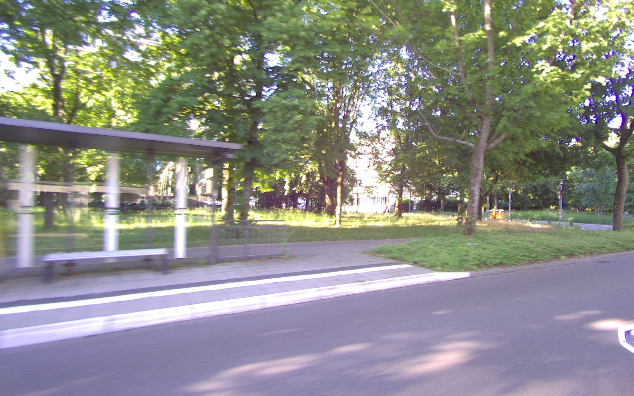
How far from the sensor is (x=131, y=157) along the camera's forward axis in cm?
1005

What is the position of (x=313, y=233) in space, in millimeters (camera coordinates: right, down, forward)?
(-214, 1221, 12664)

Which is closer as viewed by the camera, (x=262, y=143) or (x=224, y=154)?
(x=224, y=154)

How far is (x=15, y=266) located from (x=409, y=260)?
8428 millimetres

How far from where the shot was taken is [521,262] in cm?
868

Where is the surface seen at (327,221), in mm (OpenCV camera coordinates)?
(475, 1252, 19702)

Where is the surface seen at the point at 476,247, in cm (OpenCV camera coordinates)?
(425, 121, 876)

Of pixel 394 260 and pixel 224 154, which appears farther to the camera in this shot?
pixel 394 260

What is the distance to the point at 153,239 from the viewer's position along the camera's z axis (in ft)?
35.1

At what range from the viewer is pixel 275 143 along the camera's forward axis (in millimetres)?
9442

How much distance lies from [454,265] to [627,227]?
1422 cm

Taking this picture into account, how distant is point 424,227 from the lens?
54.8 ft

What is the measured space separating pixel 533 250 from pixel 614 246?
541 cm

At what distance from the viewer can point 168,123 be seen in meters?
9.70

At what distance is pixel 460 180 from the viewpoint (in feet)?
48.4

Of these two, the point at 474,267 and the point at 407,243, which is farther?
the point at 407,243

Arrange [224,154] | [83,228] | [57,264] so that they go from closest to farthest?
[224,154] → [57,264] → [83,228]

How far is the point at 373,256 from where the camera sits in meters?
8.52

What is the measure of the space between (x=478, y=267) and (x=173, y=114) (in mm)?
9377

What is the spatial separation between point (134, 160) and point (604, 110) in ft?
73.1

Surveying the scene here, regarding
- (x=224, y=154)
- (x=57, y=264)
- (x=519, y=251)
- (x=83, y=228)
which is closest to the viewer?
(x=224, y=154)

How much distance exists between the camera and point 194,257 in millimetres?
7823

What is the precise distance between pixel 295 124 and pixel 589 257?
10192mm
